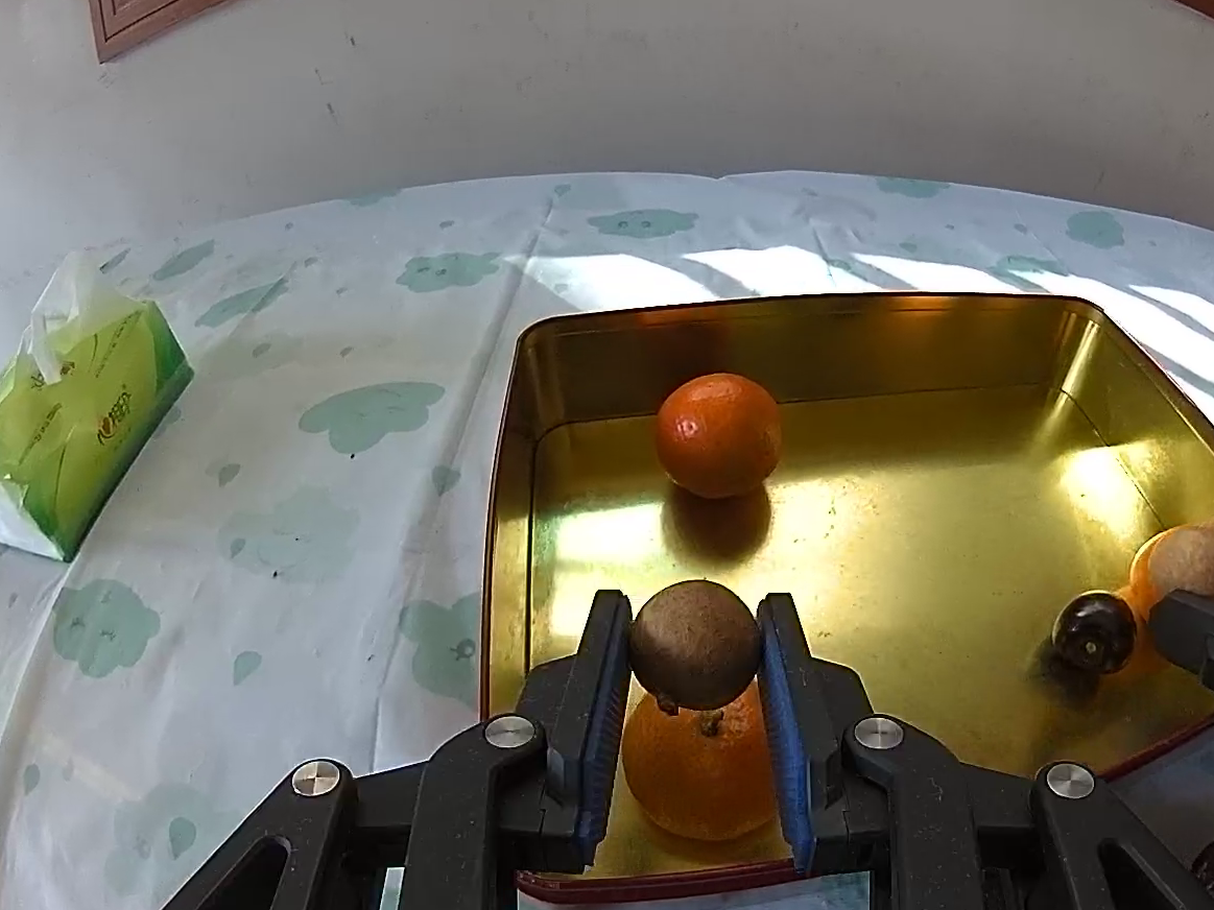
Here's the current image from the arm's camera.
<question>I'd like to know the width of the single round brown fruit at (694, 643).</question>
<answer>I'd say 2.4 centimeters.</answer>
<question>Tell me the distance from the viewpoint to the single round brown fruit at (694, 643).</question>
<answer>It's 10.6 centimeters away.</answer>
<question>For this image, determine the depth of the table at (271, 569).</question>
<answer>19.2 centimeters or so.</answer>
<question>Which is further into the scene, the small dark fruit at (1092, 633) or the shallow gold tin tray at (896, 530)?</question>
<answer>The shallow gold tin tray is the farther one.</answer>
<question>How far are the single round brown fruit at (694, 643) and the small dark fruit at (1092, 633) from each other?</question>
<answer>It's about 12.9 centimeters.</answer>
